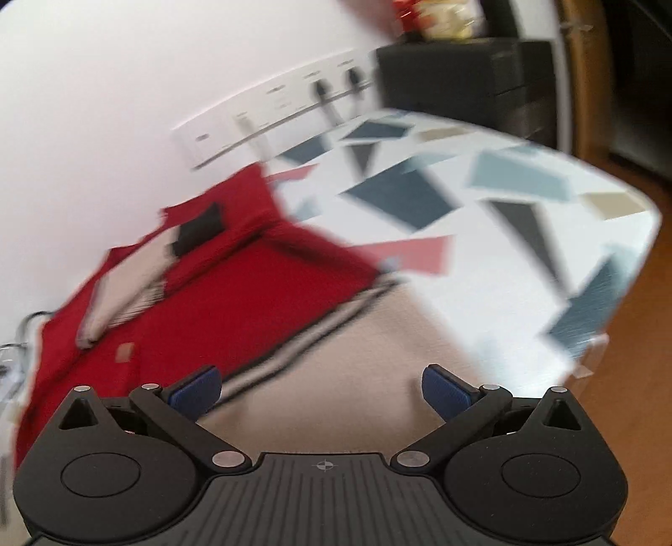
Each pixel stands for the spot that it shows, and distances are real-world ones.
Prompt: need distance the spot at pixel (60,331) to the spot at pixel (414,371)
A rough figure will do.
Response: Approximately 20 inches.

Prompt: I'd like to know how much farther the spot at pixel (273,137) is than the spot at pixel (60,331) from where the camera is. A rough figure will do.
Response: Approximately 8 inches.

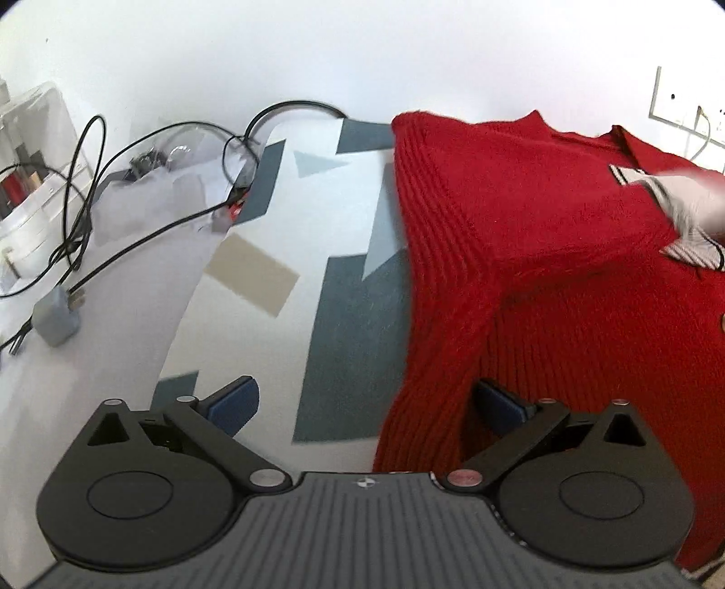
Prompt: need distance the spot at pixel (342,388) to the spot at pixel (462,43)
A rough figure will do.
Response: Approximately 16 inches.

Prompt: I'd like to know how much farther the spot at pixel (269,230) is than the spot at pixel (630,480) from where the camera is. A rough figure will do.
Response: Approximately 9 inches.

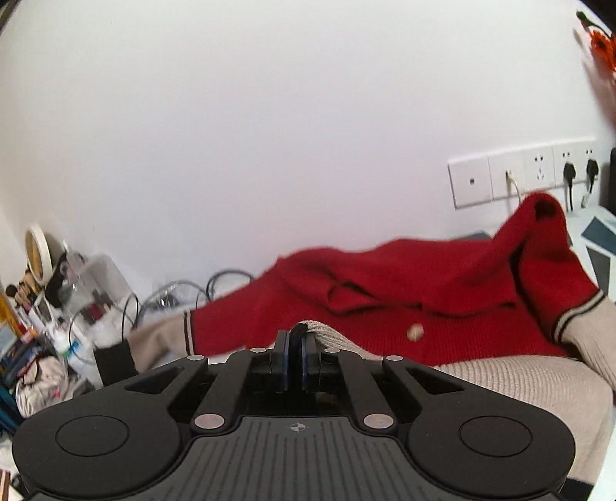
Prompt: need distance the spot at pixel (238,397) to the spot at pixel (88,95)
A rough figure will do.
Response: Approximately 33 inches.

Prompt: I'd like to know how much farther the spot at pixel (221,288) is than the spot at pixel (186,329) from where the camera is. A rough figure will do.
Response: Approximately 6 inches.

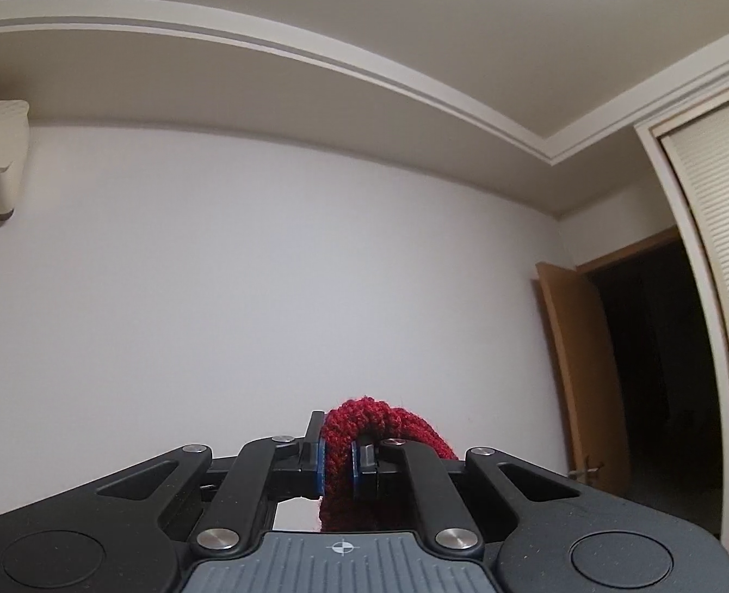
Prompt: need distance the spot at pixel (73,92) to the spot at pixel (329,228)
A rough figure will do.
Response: Approximately 41 inches.

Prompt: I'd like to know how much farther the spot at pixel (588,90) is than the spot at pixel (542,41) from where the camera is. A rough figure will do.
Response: Approximately 11 inches.

